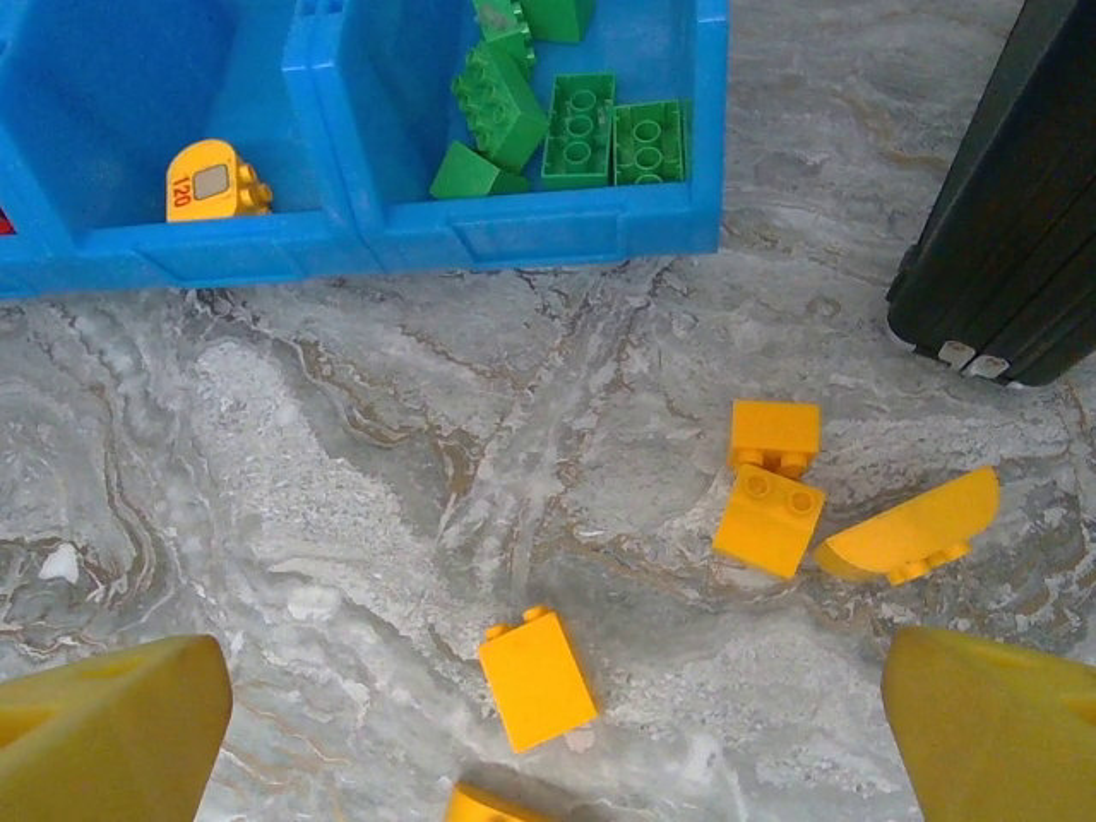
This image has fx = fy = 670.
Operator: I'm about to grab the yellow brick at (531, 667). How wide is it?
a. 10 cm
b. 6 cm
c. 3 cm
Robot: c
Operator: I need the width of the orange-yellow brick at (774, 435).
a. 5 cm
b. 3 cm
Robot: b
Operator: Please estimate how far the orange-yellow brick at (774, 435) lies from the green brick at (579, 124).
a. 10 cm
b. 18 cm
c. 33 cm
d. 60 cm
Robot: b
